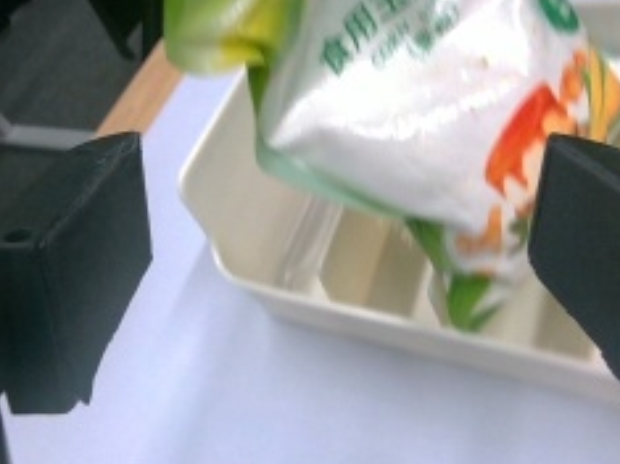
1. Give an estimate of the distance between the spot at 536,378 and the spot at 106,93. (in m)
1.786 m
2. distance camera the spot at 613,394
(in m)
0.214 m
3. the depth at the spot at 172,249? (in m)
0.353 m
4. what depth is the spot at 536,378 at
(in m)
0.230 m
